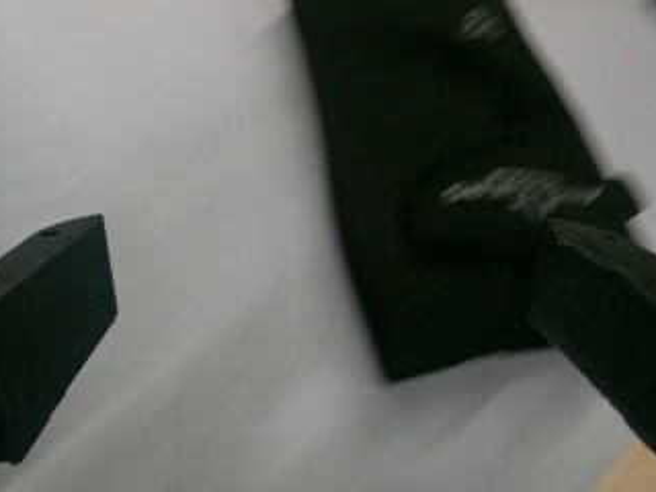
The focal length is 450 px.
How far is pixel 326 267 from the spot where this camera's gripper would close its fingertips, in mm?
49

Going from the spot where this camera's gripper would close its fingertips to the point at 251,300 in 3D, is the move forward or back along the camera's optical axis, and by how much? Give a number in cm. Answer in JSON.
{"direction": "forward", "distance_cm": 3.9}

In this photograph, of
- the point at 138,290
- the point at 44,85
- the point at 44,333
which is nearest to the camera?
the point at 44,333

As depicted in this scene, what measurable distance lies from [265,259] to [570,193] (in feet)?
0.364

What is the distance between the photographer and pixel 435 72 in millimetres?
190

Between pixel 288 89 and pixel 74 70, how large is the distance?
0.298ft

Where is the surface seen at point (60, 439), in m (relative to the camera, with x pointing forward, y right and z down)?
(0.125, -0.079, 0.058)

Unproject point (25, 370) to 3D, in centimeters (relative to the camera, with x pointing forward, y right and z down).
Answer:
(6.0, -4.3, 1.8)

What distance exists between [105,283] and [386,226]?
4.04 inches

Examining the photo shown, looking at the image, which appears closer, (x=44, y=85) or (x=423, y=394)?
(x=423, y=394)

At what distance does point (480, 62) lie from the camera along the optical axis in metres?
0.188

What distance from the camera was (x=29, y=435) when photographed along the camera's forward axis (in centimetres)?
6.1

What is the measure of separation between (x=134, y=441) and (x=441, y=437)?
9.5cm

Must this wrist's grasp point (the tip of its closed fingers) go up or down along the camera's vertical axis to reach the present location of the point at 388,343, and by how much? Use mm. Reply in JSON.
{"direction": "down", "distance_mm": 30}

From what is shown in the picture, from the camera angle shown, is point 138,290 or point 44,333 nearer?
point 44,333

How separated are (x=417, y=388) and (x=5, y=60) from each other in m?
0.210

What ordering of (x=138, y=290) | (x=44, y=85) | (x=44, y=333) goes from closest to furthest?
(x=44, y=333) → (x=138, y=290) → (x=44, y=85)

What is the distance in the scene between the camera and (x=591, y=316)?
0.077 m

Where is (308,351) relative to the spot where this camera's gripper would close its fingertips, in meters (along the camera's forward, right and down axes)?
(0.035, -0.008, 0.033)

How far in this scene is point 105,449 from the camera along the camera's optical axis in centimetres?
12.6

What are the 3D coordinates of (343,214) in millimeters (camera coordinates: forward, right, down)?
(166, 5, -12)

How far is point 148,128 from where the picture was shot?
0.570 feet

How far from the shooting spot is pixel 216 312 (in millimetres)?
148

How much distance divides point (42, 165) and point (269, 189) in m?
0.087

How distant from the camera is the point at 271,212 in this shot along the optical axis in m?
0.166

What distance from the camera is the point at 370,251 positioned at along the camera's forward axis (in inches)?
6.24
